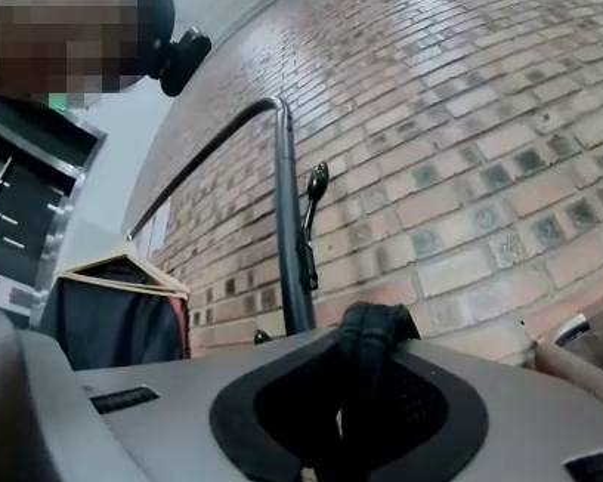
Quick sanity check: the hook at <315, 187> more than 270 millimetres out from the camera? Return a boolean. false
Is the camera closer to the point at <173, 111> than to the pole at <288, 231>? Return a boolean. false
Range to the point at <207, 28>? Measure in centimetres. Close to 307.4 centimetres.
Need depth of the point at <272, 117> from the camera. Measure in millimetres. 799 millimetres, roughly.
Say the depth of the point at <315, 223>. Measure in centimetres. 51.1 centimetres.
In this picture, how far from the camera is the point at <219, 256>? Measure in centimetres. Its depth is about 73.0 centimetres.
